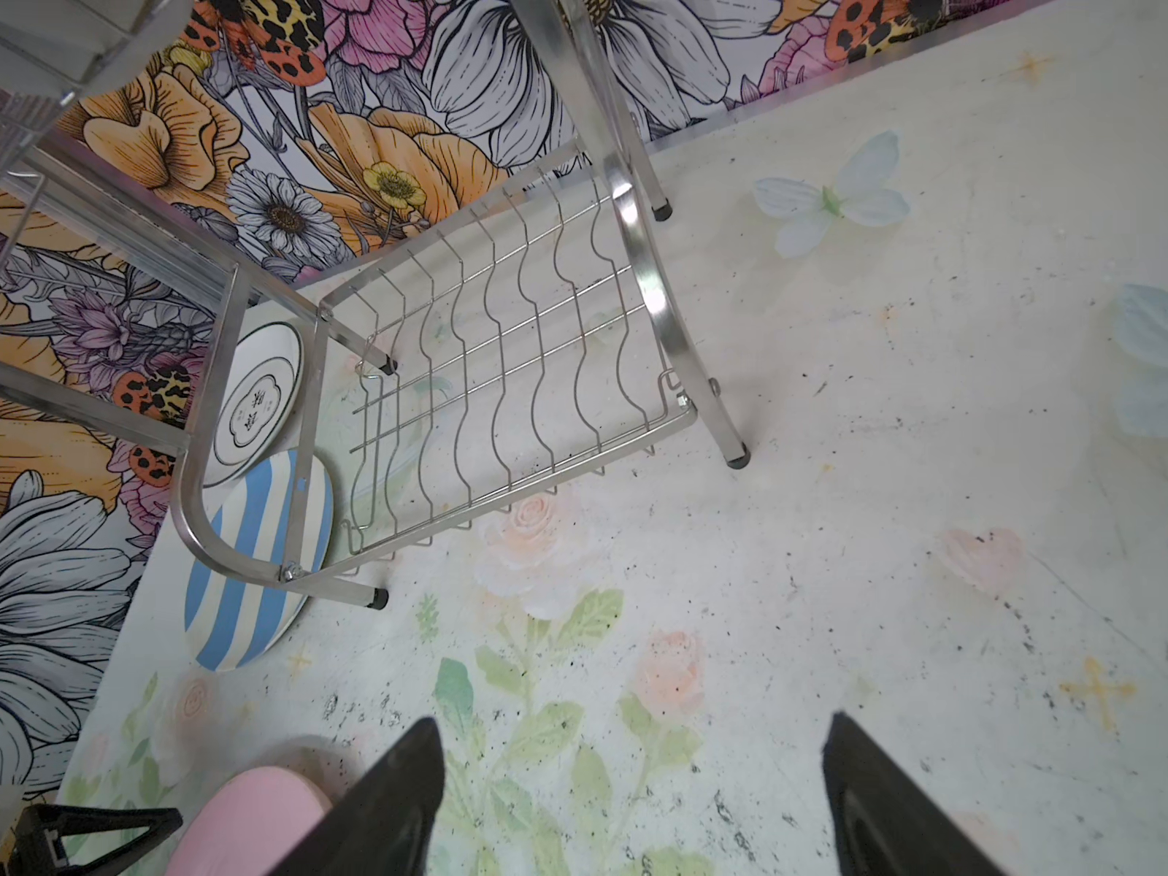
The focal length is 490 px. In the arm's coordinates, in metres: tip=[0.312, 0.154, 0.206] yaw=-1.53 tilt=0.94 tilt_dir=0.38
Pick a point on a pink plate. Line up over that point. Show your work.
Pink plate: pixel (258, 816)
Going straight down, the gripper lands at: (786, 705)
Gap right in the image: about -0.380 m
Gap up in the image: about -0.079 m
Image right, in the arm's axes = (cos(yaw), sin(yaw)) = (cos(-1.53), sin(-1.53)) = (0.041, -0.999)
Image up, in the arm's axes = (-sin(yaw), cos(yaw)) = (0.999, 0.041)
Move = gap right * image right + gap up * image up = -0.380 * (0.041, -0.999) + (-0.079) * (0.999, 0.041) = (-0.095, 0.376) m
Goal = tip + move = (0.312, 0.154) + (-0.095, 0.376) = (0.217, 0.530) m
Length of the move = sqrt((-0.095)^2 + 0.376^2) = 0.388 m
Lined up already (within 0.02 m)? 0.388 >= 0.02, so no
